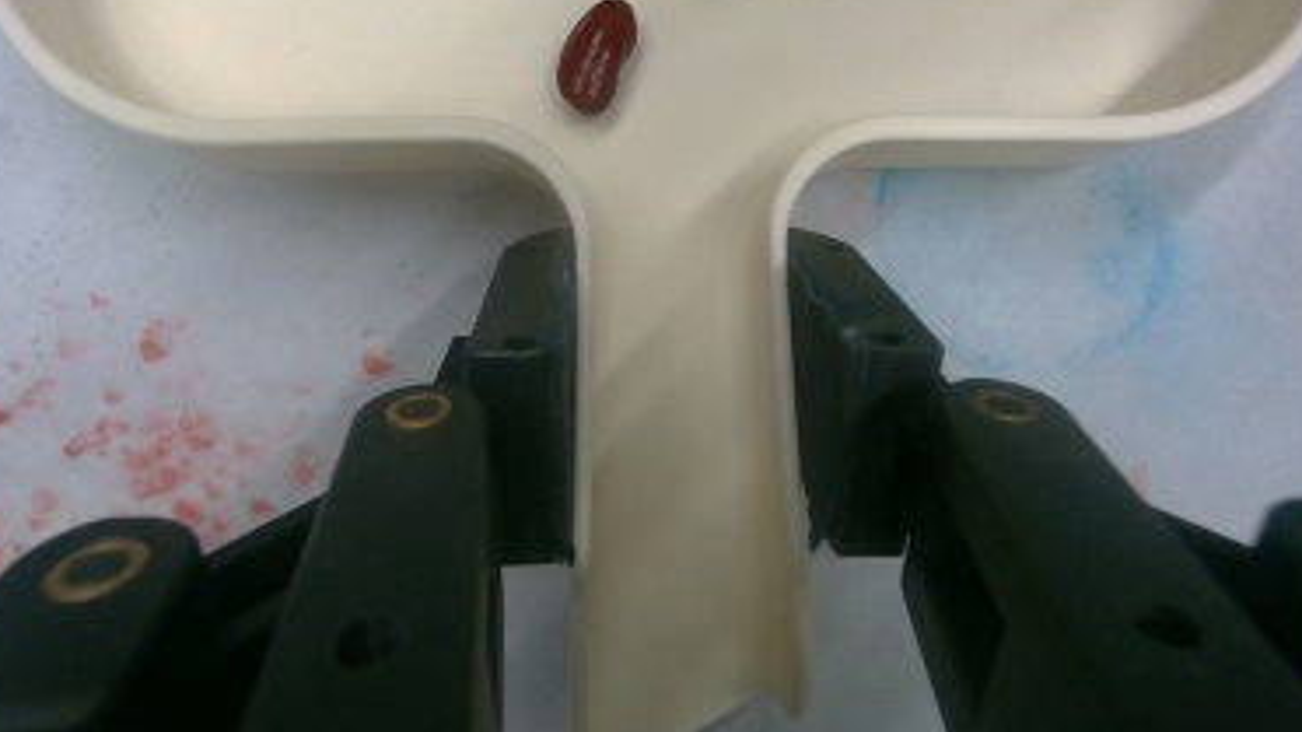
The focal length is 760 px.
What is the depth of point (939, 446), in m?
0.066
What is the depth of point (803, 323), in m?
0.082
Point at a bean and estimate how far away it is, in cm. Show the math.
Position in the image: (603, 36)
Endpoints: (575, 105), (617, 1)
Span in pixels = sqrt((617 - 575)^2 + (105 - 1)^2) = 112 px
Physical span ≈ 1.5 cm
Depth = focal length * physical span / span in pixels = 760 * 1.5 / 112 = 10.2 cm
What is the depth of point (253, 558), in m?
0.058
